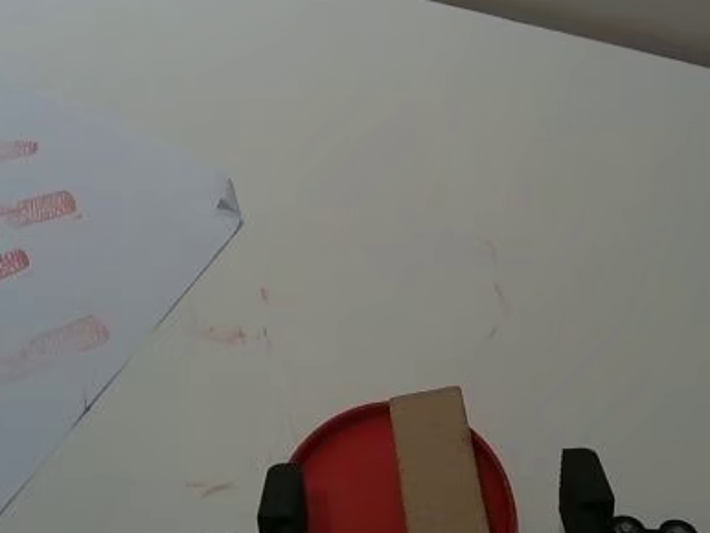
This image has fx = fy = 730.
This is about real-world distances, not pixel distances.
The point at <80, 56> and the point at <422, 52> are 14.4 cm apart.
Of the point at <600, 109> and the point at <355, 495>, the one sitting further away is the point at <600, 109>.
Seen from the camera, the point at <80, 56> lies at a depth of 31.8 cm.
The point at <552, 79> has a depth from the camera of 28.7 cm.
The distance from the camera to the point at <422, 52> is 30.3 cm.
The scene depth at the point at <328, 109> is 28.8 cm.
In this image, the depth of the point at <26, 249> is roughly 26.1 cm.
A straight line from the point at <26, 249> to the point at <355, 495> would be 14.9 cm long.
